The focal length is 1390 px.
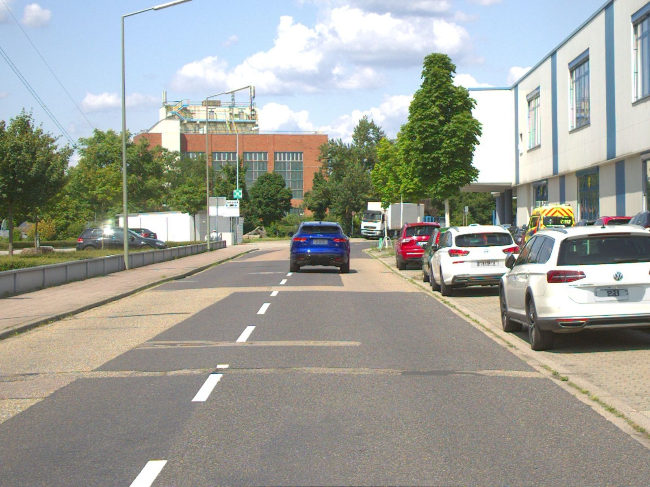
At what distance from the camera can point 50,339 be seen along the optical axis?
19.1 metres

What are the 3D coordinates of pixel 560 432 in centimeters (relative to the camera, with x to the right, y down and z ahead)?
(176, 140, 1039)

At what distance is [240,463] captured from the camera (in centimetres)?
868

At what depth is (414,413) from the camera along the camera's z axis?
1102cm

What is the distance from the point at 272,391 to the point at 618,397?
10.2ft

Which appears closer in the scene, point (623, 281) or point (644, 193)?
point (623, 281)

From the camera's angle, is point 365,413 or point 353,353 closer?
point 365,413

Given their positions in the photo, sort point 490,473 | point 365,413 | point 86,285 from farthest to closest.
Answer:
point 86,285
point 365,413
point 490,473

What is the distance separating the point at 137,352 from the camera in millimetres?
16449

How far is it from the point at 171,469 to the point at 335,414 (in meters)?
2.51

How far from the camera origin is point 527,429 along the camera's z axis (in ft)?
33.9

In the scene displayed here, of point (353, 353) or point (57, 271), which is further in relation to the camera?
point (57, 271)

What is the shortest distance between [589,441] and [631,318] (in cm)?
632

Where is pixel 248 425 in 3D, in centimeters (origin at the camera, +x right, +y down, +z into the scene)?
(-57, 135, 1041)

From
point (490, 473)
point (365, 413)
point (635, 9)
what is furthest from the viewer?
point (635, 9)

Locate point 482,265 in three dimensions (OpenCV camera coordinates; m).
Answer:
(3.28, 0.46, 28.95)

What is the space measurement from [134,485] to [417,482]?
1652 millimetres

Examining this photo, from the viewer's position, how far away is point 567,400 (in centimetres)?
1226

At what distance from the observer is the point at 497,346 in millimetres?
17689

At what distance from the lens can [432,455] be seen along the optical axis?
908 centimetres

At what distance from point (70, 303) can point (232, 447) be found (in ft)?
58.8

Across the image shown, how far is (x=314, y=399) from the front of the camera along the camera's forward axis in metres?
11.8

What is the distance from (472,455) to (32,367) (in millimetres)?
7178
